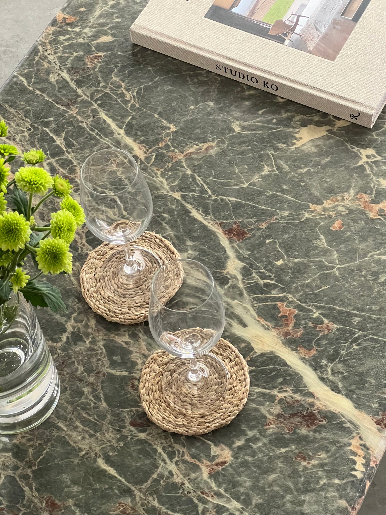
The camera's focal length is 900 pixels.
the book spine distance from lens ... 118.5 cm.
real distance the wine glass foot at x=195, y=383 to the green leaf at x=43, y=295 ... 19.8 cm.
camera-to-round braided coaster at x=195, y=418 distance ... 94.4 cm.
